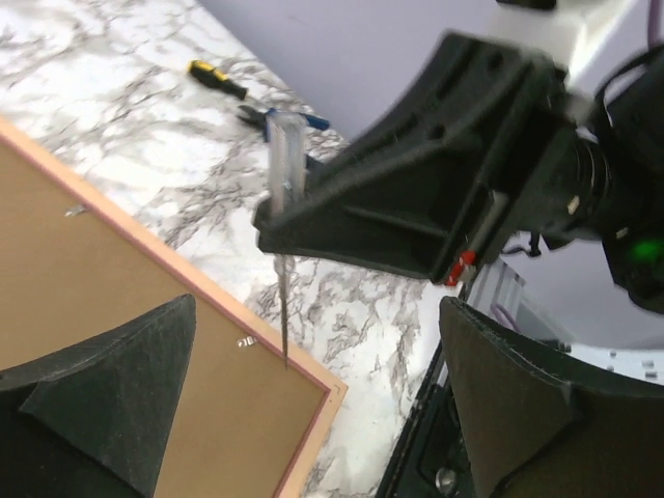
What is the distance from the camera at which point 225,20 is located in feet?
2.15

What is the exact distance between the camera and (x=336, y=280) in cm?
50.3

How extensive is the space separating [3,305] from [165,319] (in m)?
0.28

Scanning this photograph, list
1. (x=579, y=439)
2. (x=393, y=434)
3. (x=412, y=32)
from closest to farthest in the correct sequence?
(x=579, y=439)
(x=393, y=434)
(x=412, y=32)

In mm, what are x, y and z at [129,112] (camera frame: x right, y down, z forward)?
(-241, -165, 471)

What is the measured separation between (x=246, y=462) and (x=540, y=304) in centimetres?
56.6

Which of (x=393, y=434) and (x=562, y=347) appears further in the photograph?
(x=393, y=434)

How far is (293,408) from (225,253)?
0.580 ft

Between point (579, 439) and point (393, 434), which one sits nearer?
point (579, 439)

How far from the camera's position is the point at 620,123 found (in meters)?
0.19

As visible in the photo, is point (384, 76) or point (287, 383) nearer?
point (287, 383)

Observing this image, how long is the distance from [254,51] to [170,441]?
587mm

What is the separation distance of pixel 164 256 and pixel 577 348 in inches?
15.86

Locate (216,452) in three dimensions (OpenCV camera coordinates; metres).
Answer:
(-0.098, 0.164, 0.332)

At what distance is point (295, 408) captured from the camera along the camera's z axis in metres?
0.39

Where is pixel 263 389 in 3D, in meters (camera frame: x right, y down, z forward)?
(-0.068, 0.126, 0.378)

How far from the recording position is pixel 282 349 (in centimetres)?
40.0

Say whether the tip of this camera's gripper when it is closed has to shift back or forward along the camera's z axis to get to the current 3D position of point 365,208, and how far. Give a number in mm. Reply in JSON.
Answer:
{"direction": "forward", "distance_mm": 21}

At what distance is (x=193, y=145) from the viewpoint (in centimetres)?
49.5

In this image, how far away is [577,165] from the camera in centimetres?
18.8

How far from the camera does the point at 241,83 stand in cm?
59.9

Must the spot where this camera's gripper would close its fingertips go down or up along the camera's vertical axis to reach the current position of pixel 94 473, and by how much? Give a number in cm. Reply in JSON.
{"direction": "down", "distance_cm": 2.8}

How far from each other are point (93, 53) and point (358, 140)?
473mm

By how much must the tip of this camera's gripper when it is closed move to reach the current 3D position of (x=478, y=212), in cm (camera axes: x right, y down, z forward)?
(6.7, -3.7, 2.3)

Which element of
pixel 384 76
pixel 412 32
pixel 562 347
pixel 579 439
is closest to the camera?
pixel 579 439

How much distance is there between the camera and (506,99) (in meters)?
0.15

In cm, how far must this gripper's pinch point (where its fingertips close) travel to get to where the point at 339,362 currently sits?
31.5
